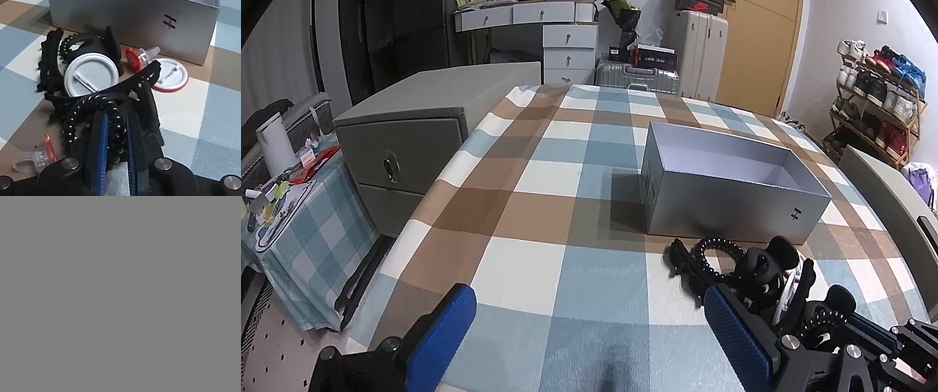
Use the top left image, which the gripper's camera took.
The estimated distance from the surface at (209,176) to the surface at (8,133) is 14.9 cm.
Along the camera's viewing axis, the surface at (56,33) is 22.6 cm out.
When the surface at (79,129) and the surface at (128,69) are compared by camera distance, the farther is the surface at (128,69).
